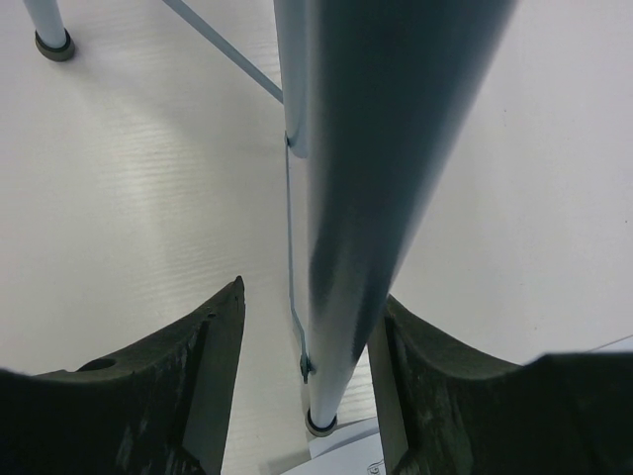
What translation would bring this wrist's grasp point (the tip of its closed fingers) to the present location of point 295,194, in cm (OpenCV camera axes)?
(-1.0, -4.9, 10.4)

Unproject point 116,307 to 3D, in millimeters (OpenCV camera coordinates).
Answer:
(-129, 43, 245)

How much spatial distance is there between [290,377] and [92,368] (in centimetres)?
19.0

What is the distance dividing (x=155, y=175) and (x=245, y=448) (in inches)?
7.25

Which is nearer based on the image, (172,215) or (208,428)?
(208,428)

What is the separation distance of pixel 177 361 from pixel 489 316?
0.228m

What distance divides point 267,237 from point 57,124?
0.503 ft

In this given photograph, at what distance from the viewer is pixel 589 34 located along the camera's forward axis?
0.873 ft

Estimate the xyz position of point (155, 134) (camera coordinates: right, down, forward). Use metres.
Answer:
(-0.106, -0.068, 0.250)

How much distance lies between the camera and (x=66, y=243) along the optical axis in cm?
24.5

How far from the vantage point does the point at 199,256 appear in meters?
0.249

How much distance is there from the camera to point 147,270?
24.7cm

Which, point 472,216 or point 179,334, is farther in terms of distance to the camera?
point 472,216

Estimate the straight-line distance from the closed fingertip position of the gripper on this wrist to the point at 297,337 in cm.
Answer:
11.0

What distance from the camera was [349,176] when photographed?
0.172 feet

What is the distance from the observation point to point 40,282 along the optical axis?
244mm

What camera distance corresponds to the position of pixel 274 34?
256 mm

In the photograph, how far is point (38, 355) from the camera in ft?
0.794

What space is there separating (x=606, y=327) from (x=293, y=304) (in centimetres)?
21.2

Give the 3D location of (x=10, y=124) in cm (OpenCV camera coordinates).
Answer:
(-19.8, -7.4, 24.6)

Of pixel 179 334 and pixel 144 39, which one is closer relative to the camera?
pixel 179 334

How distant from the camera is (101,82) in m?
0.249

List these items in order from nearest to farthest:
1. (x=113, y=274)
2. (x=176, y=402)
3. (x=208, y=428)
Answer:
(x=176, y=402)
(x=208, y=428)
(x=113, y=274)

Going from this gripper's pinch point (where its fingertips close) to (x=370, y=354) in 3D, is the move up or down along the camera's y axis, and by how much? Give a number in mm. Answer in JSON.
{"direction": "down", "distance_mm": 21}

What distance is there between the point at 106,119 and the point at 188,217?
83 mm

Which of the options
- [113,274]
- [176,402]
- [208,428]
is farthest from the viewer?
[113,274]

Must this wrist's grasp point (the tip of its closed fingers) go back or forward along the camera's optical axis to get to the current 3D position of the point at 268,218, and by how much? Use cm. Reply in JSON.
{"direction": "forward", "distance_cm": 10.3}
